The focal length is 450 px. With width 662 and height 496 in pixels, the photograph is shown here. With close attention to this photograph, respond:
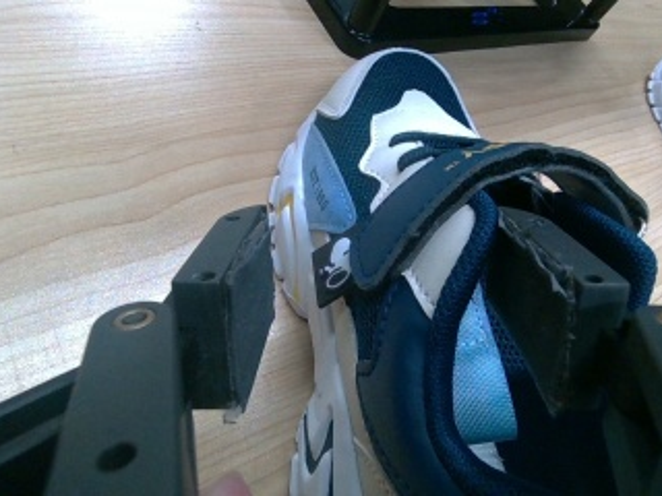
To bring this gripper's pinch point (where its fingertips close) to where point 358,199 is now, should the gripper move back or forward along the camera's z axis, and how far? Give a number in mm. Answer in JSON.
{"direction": "forward", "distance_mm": 29}

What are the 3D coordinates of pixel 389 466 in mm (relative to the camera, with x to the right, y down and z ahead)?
(13, 48, 97)

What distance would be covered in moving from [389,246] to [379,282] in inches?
0.58

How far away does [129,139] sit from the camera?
0.184 m

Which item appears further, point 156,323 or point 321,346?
point 321,346

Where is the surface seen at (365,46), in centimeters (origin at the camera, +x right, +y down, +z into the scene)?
(1.9, -11.4, 25.1)

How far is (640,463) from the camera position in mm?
63

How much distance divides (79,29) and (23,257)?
0.367ft

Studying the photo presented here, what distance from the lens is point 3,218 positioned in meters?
0.155

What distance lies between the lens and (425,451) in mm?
89

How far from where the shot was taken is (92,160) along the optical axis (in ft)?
0.574

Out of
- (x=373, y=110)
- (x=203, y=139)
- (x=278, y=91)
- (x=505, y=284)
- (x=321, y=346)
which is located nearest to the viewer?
(x=505, y=284)

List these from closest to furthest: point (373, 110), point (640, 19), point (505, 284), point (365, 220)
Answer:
point (505, 284) < point (365, 220) < point (373, 110) < point (640, 19)

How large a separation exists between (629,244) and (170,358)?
9.4 cm

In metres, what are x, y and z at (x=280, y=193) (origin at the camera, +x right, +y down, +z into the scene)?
(-0.020, -0.022, 0.180)

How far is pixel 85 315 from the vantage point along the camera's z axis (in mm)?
149

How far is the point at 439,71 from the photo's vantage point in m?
0.196

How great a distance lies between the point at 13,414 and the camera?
65mm

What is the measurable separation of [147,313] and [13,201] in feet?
0.384

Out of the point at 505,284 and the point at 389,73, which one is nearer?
the point at 505,284

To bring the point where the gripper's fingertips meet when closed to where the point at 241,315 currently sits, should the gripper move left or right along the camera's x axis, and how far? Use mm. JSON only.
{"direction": "left", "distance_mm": 31}

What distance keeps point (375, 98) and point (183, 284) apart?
127mm

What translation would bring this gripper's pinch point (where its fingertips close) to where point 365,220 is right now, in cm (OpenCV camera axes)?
(-0.6, -1.5, 0.3)

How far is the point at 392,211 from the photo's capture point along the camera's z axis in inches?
3.89

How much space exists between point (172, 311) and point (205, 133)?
13.9cm

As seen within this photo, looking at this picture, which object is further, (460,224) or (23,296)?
(23,296)

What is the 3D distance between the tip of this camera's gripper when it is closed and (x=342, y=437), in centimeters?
4.6
